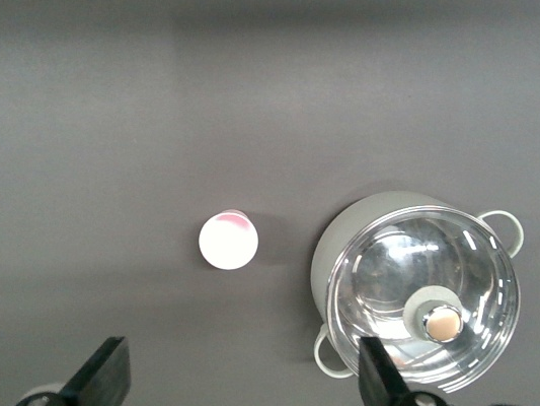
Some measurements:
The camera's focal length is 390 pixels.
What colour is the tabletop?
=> The tabletop is grey.
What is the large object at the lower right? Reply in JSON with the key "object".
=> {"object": "cooking pot"}
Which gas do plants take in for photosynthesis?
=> Carbon dioxide
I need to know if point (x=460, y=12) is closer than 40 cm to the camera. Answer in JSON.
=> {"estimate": false}
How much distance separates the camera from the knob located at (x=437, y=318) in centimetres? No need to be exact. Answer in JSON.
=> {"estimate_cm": 42}
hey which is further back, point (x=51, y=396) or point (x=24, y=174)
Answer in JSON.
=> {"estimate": "point (x=24, y=174)"}
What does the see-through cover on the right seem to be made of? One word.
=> Glass
